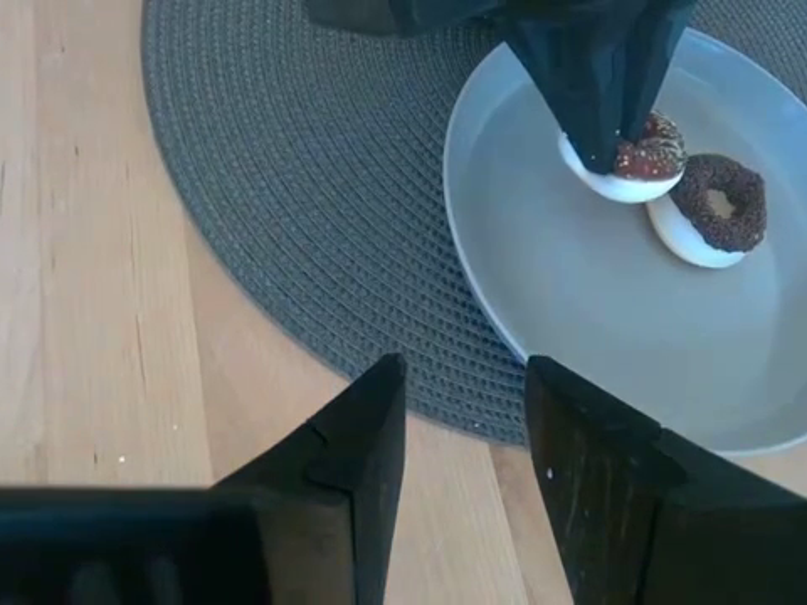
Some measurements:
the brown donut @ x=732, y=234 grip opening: 38 millimetres.
